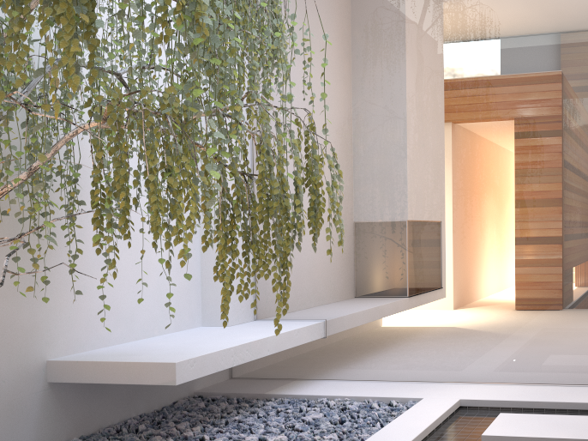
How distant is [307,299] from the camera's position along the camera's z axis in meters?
4.77

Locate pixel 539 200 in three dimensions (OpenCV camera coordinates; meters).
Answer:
(1.41, -0.13, 4.05)

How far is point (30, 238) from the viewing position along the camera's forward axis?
371cm

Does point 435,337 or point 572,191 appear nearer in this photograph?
point 572,191

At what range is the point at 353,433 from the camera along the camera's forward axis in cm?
348

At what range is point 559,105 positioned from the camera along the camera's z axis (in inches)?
158

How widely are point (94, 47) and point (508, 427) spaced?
2348mm

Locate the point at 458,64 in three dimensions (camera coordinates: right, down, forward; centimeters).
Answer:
(95, -94, 431)

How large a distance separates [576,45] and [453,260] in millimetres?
1451

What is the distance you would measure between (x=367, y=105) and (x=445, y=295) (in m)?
1.28

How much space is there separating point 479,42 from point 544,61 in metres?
0.42

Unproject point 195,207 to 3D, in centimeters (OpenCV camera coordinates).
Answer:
(-28, -4, 233)

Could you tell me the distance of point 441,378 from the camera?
14.2 ft

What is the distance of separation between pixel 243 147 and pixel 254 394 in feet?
7.10

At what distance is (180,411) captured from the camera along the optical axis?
14.0 ft

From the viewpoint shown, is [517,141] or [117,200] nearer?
[117,200]

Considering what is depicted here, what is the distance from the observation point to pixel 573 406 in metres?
3.57

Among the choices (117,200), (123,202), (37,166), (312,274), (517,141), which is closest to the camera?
(123,202)

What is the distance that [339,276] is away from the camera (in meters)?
4.66

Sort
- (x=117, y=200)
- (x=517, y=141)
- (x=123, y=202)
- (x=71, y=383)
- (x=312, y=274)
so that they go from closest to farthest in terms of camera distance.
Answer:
1. (x=123, y=202)
2. (x=117, y=200)
3. (x=71, y=383)
4. (x=517, y=141)
5. (x=312, y=274)

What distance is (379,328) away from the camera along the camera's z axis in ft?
14.8

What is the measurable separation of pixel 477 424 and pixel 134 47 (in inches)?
97.8

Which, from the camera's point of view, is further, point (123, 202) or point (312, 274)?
point (312, 274)
